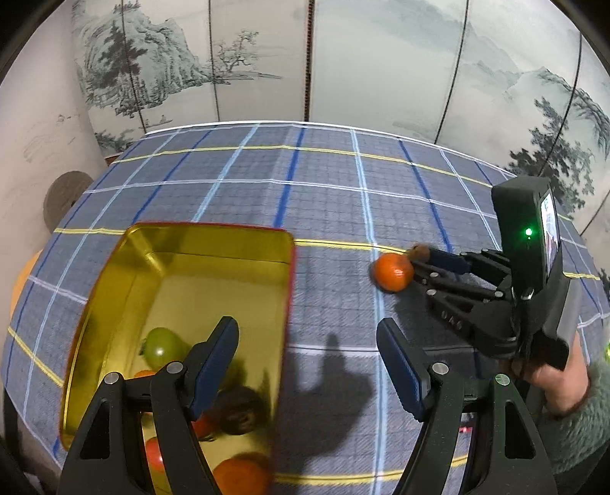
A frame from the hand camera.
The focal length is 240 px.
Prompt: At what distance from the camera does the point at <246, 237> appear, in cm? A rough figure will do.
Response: Around 20 cm.

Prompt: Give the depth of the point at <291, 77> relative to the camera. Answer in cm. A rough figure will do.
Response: 67 cm, roughly.

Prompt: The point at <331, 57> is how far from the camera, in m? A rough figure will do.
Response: The depth is 0.57 m.

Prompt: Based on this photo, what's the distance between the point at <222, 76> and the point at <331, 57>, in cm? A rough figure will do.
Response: Looks like 50 cm.

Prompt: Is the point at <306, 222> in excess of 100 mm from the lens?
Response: yes

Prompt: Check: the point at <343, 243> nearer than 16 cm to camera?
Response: no

